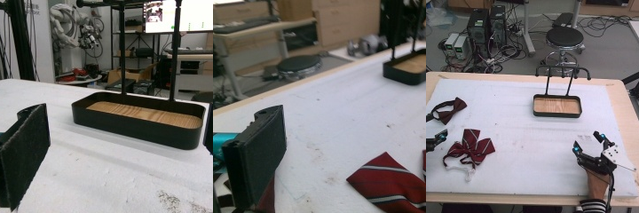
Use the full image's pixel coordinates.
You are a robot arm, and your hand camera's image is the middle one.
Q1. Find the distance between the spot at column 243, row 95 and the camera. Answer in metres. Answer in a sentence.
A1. The camera is 1.77m from the spot at column 243, row 95.

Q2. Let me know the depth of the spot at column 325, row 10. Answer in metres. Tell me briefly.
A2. 2.71m.

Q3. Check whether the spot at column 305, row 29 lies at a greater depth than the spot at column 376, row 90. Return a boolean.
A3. True

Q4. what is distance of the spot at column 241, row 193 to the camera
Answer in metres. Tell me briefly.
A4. 0.07m from the camera.

